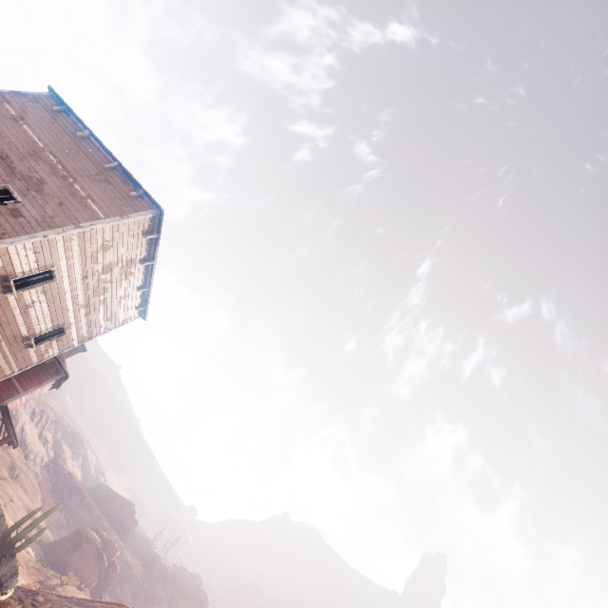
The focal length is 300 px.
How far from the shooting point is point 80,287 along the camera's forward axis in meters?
12.7

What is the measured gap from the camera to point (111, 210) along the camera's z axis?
11.6m

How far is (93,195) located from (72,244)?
2207mm

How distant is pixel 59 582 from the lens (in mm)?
22125

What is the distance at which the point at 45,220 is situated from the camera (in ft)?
33.3

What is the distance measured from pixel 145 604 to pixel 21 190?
73252 mm

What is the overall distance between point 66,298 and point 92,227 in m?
3.84

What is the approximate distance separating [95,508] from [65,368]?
58808 mm

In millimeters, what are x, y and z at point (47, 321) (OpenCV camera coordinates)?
(-10870, 743, 12859)

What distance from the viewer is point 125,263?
1367 cm

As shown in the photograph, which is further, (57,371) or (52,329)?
(57,371)

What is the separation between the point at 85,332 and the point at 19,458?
52589 millimetres

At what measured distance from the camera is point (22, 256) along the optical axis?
9875 mm

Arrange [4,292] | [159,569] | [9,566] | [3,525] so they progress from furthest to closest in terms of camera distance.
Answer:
1. [159,569]
2. [3,525]
3. [9,566]
4. [4,292]

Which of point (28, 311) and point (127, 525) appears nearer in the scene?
point (28, 311)

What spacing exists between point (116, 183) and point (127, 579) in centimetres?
7013

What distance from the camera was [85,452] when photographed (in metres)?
69.5

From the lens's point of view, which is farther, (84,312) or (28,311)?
(84,312)

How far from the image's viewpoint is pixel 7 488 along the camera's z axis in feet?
122

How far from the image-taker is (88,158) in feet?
41.6

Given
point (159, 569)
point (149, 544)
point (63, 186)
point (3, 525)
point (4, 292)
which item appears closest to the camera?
point (4, 292)

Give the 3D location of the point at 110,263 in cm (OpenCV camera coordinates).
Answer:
(-825, -172, 1298)

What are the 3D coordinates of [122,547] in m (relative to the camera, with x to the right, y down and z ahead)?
(-33.77, 45.24, 56.44)
